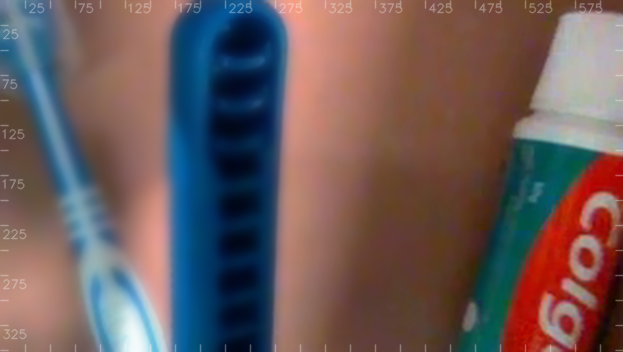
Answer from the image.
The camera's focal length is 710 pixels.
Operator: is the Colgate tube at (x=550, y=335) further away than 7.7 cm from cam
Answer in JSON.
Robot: {"answer": true}
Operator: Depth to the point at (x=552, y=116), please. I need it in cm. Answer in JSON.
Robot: {"answer_cm": 13.0}
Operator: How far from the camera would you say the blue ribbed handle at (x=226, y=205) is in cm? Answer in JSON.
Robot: {"answer_cm": 7.6}
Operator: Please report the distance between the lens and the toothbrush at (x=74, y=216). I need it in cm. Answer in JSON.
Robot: {"answer_cm": 12.9}
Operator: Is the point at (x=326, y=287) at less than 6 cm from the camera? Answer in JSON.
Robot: {"answer": false}
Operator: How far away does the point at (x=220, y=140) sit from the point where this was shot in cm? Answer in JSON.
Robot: {"answer_cm": 7.2}
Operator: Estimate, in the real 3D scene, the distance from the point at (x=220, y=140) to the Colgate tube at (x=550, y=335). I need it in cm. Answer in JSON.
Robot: {"answer_cm": 8.2}
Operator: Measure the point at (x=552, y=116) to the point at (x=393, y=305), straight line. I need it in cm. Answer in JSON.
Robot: {"answer_cm": 4.8}
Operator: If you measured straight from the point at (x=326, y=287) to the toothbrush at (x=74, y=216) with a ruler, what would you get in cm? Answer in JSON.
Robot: {"answer_cm": 5.4}
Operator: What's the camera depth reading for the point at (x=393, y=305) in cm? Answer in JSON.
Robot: {"answer_cm": 14.9}
